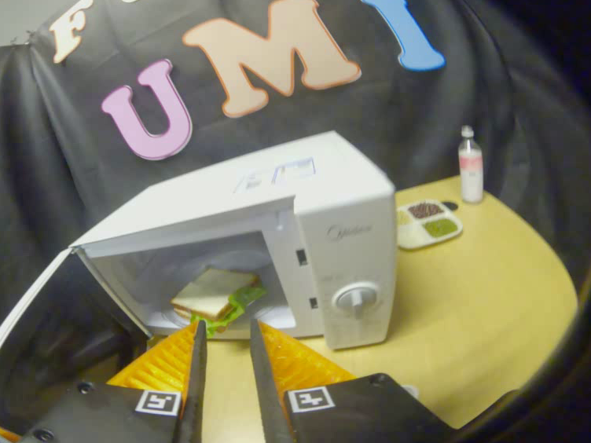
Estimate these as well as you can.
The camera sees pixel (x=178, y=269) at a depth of 47 centimeters.
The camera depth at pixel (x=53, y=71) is 43 centimeters.
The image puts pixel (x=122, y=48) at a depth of 45 centimeters.
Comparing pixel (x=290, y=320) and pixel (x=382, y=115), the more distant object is pixel (x=382, y=115).
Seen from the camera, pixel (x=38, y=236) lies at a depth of 54 centimeters.
